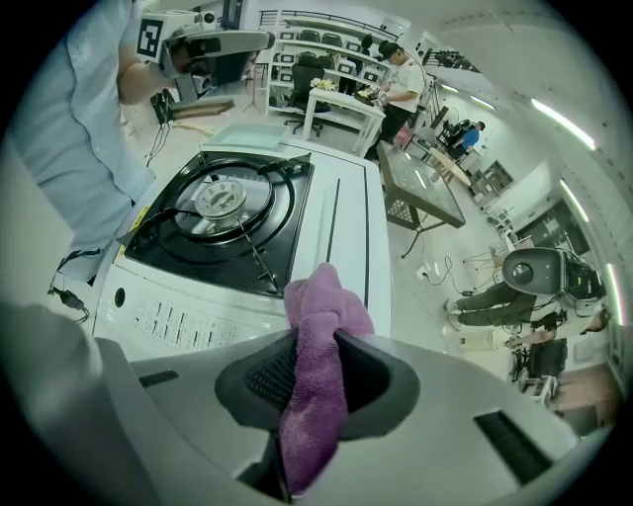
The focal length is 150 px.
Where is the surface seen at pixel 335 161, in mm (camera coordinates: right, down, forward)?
(48, -283, 402)

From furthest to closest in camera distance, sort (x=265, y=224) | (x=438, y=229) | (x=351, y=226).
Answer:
1. (x=438, y=229)
2. (x=351, y=226)
3. (x=265, y=224)

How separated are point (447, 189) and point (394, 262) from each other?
2.581ft

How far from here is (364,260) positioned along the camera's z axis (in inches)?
10.35

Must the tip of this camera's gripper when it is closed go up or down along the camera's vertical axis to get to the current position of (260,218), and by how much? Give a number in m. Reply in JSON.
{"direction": "up", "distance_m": 0.096}

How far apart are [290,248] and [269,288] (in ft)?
0.151

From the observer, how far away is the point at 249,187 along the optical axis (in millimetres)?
181

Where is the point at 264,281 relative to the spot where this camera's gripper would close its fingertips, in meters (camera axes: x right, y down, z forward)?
(-0.044, -0.030, 0.026)

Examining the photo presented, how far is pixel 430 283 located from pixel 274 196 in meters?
1.727

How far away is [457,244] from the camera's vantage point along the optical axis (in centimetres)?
178.0

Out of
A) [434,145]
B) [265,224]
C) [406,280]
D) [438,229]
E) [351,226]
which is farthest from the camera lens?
[434,145]

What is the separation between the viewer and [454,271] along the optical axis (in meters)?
1.519

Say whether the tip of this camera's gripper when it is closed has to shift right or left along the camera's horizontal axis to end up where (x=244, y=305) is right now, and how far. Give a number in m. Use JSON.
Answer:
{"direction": "left", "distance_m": 0.059}

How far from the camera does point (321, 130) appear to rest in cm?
225.1

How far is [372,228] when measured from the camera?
30.3 centimetres

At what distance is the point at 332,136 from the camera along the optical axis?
2.216 m

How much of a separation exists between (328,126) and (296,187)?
3.377m

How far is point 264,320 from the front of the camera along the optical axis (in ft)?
0.398

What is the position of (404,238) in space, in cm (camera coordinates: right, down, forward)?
(92.8, -19.5, 151.3)

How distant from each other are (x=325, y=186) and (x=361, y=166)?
184mm

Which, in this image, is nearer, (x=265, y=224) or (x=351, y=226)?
(x=265, y=224)

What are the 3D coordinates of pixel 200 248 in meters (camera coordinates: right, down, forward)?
(-0.125, -0.008, 0.132)

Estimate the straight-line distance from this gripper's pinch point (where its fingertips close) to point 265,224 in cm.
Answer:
11.6

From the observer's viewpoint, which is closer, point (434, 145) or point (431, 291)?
point (431, 291)

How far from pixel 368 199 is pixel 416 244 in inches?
60.61

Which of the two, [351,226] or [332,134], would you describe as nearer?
[351,226]

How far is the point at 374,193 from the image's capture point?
36.4 cm
